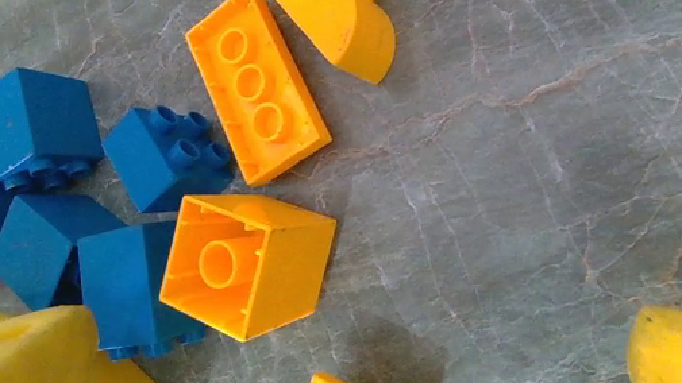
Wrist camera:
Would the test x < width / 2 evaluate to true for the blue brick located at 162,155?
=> yes
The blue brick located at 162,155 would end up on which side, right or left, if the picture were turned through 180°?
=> right
